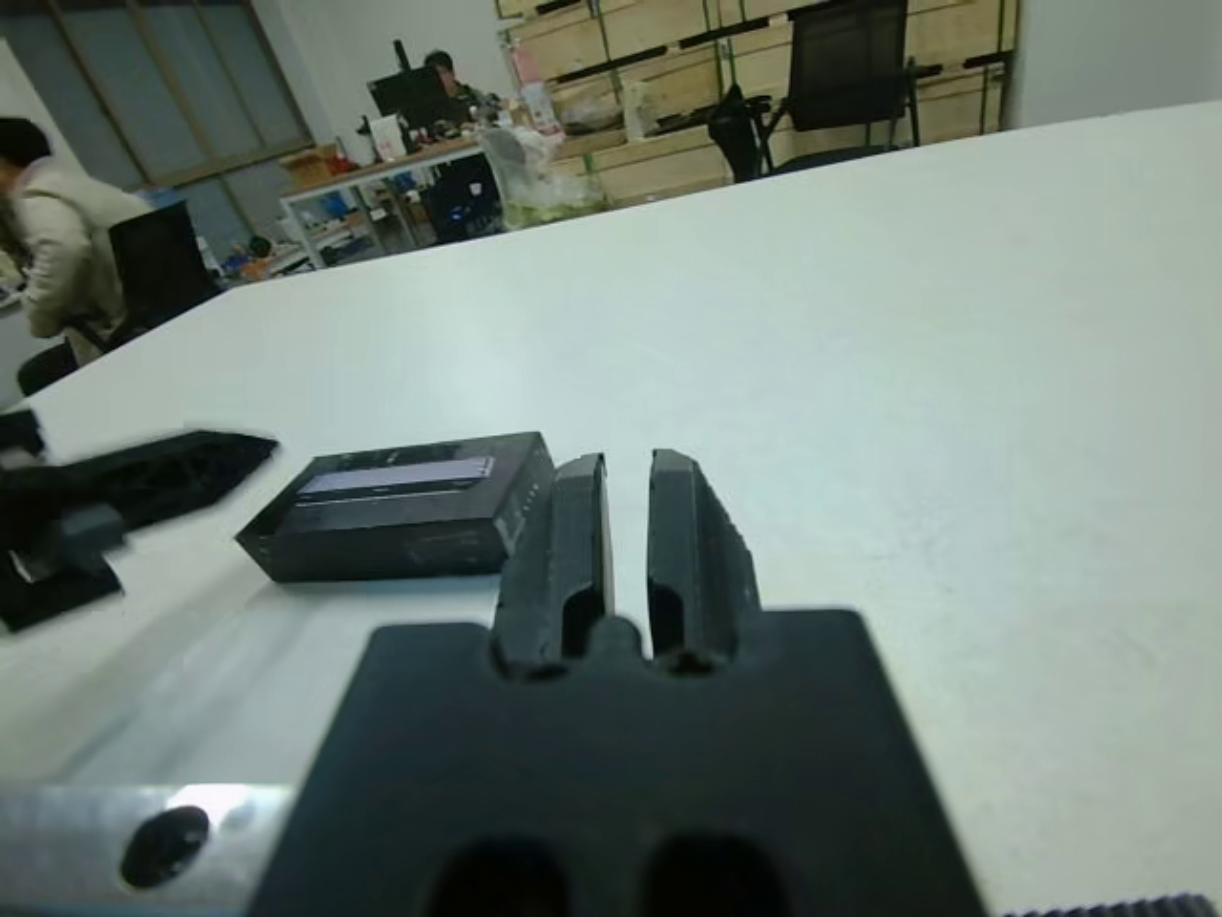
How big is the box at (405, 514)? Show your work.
True span ≈ 11.4 cm
Endpoints: (238, 533), (529, 500)
Span in pixels = √((529 − 238)² + (533 − 500)²) = 293 px
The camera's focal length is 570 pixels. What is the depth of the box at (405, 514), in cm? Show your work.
Distance = focal length × true span / span in pixels = 570 × 11.4 / 293 = 22.2 cm
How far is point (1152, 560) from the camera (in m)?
0.147
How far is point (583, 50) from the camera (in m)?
2.276
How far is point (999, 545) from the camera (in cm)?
16.2
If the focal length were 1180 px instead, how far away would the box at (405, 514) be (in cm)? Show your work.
Distance = focal length × true span / span in pixels = 1180 × 11.4 / 293 = 45.9 cm
